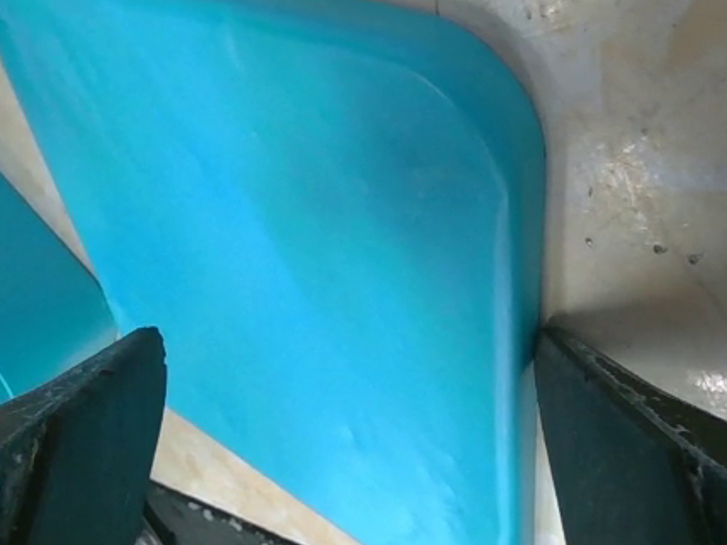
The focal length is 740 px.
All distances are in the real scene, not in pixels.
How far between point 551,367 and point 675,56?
6.0 cm

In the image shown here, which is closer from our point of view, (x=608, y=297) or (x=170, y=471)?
(x=608, y=297)

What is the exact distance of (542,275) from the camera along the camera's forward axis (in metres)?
0.140

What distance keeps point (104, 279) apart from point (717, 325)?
22.3 centimetres

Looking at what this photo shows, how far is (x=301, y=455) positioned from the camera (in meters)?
0.246

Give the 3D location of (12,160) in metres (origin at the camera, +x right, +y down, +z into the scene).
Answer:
(-0.146, -0.047, 0.304)

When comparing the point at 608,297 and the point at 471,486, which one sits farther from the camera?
the point at 471,486

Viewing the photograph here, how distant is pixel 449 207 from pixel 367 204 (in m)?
0.021

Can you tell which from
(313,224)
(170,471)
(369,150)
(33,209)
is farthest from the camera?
(170,471)

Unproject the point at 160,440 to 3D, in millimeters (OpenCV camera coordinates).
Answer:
(-108, 89, 397)

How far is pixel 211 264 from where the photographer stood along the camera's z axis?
0.209 m

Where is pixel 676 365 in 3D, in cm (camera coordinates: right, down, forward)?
(5.6, 1.7, 13.1)

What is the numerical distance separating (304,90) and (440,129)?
0.032 meters

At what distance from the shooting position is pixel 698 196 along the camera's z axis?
10.9 centimetres

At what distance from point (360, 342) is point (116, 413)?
0.073 m

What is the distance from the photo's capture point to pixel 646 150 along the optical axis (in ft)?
0.363

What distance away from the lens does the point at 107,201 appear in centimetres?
23.3

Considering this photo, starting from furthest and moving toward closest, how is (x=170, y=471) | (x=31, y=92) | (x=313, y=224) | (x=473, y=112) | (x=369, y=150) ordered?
(x=170, y=471) > (x=31, y=92) > (x=313, y=224) > (x=369, y=150) > (x=473, y=112)

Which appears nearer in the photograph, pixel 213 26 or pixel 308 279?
pixel 213 26

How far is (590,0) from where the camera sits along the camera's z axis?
0.338 ft

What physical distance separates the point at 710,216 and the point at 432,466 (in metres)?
0.103

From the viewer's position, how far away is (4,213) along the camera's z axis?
319mm

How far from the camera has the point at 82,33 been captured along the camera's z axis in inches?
7.20
